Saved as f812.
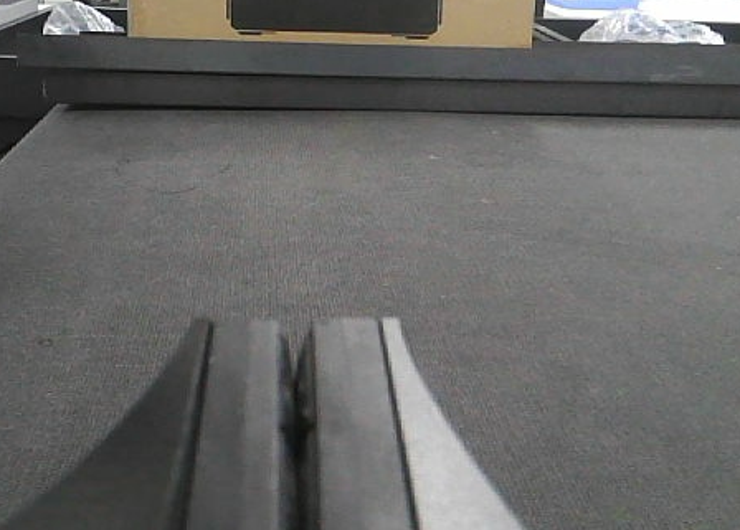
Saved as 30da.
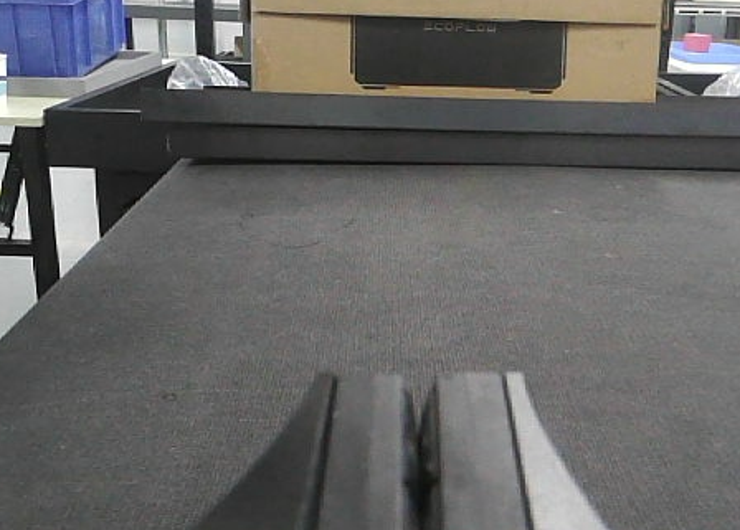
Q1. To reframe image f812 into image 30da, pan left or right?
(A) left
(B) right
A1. A

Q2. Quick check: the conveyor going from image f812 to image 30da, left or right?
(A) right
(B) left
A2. A

